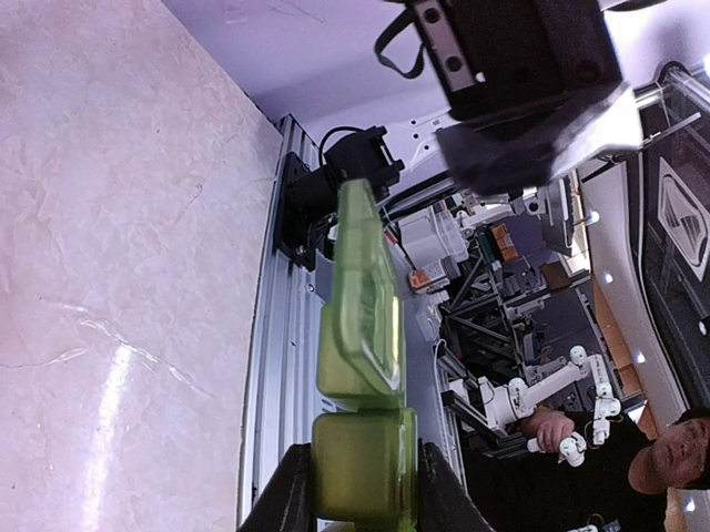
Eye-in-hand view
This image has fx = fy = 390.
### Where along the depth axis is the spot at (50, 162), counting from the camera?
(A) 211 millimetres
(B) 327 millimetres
A

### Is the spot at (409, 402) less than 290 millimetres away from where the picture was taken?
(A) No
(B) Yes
A

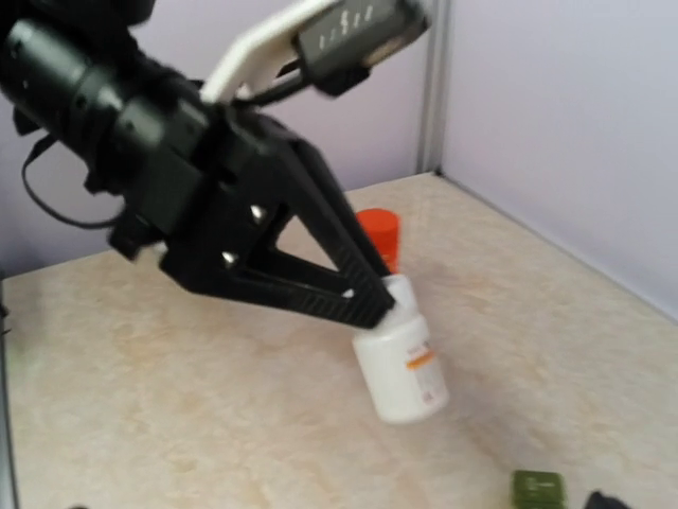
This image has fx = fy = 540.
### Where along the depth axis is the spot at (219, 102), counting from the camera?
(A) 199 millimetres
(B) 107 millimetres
A

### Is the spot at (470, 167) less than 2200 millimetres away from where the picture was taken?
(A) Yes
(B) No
A

